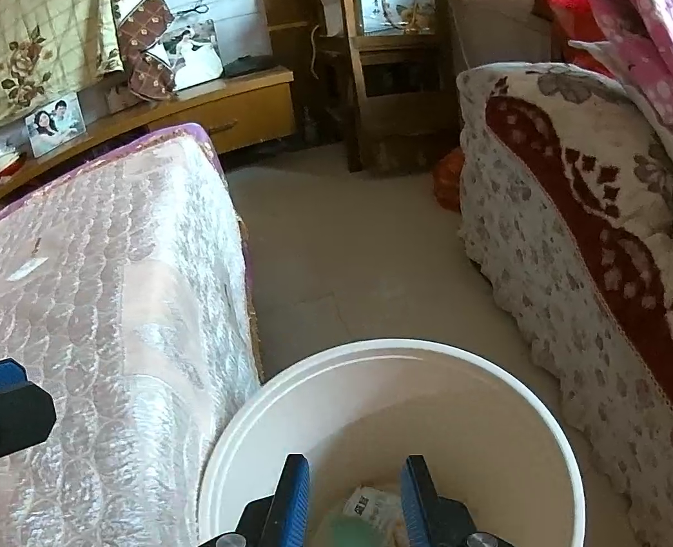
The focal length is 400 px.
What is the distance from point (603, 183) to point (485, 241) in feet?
1.350

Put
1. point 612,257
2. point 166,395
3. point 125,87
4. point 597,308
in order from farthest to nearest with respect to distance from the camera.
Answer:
1. point 125,87
2. point 597,308
3. point 612,257
4. point 166,395

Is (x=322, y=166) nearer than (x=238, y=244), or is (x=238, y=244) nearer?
(x=238, y=244)

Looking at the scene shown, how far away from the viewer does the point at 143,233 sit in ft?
1.181

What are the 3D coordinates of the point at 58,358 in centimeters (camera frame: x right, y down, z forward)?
(-20.6, 5.0, 23.8)

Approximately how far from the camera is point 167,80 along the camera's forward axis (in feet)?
4.484

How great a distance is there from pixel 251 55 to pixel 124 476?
173.5 cm

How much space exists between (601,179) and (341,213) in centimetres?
88.8

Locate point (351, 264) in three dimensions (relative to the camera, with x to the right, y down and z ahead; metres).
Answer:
(0.039, -0.024, 1.035)

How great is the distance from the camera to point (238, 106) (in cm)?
133.9

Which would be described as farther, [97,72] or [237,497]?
[97,72]

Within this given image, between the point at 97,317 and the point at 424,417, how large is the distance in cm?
30.1

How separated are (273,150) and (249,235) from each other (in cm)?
63.3

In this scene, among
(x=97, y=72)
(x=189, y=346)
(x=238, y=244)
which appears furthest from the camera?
(x=97, y=72)

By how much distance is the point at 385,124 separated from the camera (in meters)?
1.285

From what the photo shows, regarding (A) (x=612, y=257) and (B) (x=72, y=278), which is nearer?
(B) (x=72, y=278)

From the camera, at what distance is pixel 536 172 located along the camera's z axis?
52.4cm

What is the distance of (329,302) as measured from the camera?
0.932 meters

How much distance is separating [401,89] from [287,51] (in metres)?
0.551

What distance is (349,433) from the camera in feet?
1.218

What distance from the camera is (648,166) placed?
38.0 cm

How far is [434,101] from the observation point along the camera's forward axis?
4.219ft

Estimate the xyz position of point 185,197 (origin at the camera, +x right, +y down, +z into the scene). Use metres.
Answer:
(-0.180, -0.098, 0.453)
